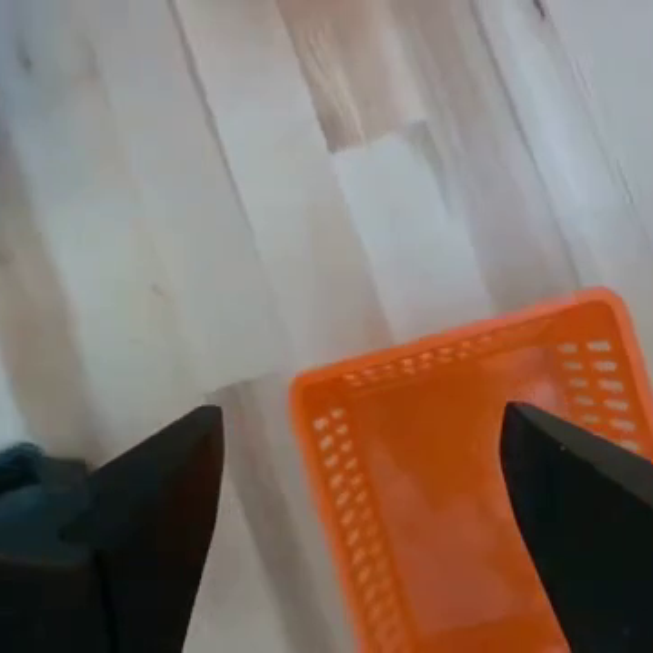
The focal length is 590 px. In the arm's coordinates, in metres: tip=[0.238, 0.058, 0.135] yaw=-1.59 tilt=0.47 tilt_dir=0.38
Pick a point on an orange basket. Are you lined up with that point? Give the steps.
Orange basket: pixel (398, 410)
Going straight down, the gripper lands at: (401, 401)
Gap right in the image ≈ -0.002 m
Gap up in the image ≈ -0.004 m
Image right, in the arm's axes = (cos(yaw), sin(yaw)) = (cos(-1.59), sin(-1.59)) = (-0.019, -1.000)
Image up, in the arm's axes = (-sin(yaw), cos(yaw)) = (1.000, -0.019)
Move = gap right × image right + gap up × image up = -0.002 × (-0.019, -1.000) + (-0.004) × (1.000, -0.019) = (-0.004, 0.002) m
Target = tip + move = (0.238, 0.058) + (-0.004, 0.002) = (0.234, 0.060) m
Length of the move = √((-0.004)² + 0.002²) = 0.004 m
Lined up (within 0.02 m)? 0.004 < 0.02, so yes
